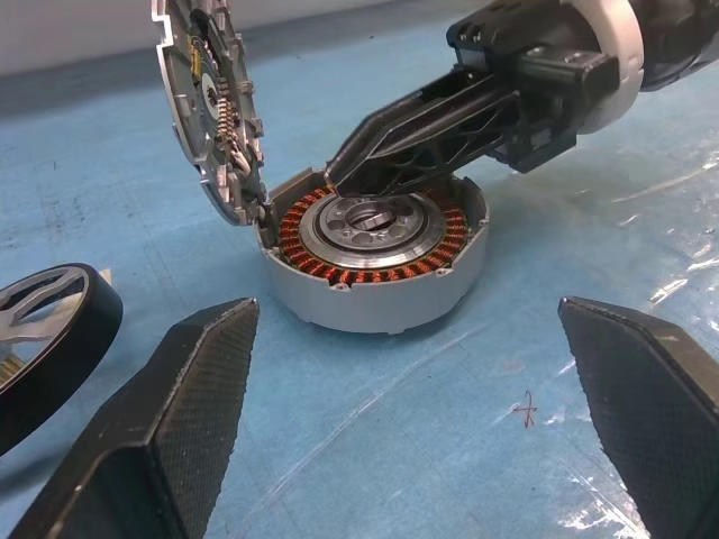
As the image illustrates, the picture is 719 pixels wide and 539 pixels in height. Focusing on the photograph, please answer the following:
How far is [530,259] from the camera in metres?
0.202

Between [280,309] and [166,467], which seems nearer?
[166,467]

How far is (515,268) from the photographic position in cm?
19.8

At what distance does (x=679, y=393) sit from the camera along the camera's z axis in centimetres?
6.6

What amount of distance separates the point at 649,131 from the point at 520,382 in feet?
0.779

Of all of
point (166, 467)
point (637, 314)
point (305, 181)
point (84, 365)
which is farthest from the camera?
point (305, 181)

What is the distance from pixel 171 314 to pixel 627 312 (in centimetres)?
16.8

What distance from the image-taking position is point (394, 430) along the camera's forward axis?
14.3 centimetres

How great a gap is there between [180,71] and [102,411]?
0.324 feet

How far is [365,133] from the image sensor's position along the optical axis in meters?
0.177

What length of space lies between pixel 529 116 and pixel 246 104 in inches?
4.51

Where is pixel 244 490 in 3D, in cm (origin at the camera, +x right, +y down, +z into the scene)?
(-3.4, 6.5, 13.2)

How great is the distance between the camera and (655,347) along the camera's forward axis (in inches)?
2.85

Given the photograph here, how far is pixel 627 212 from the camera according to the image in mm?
226

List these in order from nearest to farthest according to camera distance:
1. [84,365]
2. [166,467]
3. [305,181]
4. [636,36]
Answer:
[166,467], [84,365], [636,36], [305,181]

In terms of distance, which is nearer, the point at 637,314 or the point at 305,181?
the point at 637,314

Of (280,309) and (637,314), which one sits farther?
(280,309)

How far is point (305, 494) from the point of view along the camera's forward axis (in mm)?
129

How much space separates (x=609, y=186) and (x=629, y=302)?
0.096 metres

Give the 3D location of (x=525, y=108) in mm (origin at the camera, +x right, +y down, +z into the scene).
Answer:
(60, -60, 161)

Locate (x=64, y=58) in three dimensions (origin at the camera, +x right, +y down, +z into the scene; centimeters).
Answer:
(-31.8, -23.0, 47.3)

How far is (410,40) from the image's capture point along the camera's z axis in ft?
1.616

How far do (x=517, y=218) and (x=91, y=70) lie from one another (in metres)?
0.471
